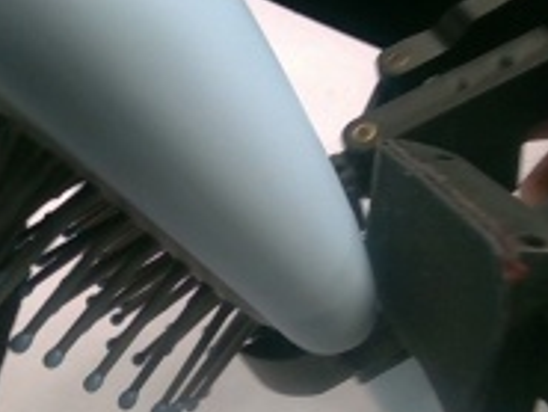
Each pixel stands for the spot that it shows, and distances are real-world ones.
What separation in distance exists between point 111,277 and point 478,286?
0.056 m

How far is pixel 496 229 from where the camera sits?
3.52 inches

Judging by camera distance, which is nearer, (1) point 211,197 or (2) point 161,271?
(1) point 211,197

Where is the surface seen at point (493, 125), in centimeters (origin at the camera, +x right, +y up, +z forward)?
(4.9, 1.8, 15.8)

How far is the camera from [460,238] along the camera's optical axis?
0.093m

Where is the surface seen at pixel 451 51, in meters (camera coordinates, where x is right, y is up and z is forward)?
(0.041, 0.036, 0.161)

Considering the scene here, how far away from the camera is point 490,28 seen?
0.161 metres

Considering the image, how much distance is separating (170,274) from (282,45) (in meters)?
0.391

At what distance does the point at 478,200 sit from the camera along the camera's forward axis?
9.5 cm

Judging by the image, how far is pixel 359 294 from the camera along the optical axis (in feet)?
0.349

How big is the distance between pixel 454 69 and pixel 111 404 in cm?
14.1

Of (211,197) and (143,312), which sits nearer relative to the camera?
(211,197)

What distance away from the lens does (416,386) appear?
0.473ft

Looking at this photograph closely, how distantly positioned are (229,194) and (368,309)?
1.35 inches

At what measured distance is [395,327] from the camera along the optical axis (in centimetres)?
11.1

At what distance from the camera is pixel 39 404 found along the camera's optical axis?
190 millimetres

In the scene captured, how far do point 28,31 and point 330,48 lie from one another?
1.509 ft

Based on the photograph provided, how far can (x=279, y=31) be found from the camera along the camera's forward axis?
0.499 m

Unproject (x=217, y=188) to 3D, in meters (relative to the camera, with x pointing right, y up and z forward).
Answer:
(-0.008, 0.002, 0.087)
